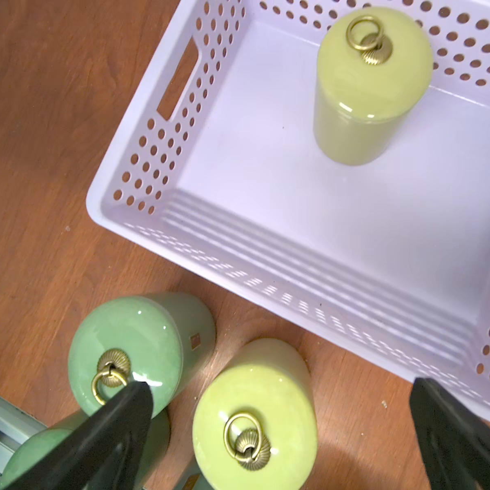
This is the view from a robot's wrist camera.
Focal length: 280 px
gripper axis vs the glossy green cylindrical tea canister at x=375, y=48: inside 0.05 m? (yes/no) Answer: no
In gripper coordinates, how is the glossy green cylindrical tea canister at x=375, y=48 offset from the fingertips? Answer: 0.059 m to the right; 0.113 m up; 0.154 m forward
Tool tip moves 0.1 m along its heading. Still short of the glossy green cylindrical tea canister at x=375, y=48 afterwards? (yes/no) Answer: yes
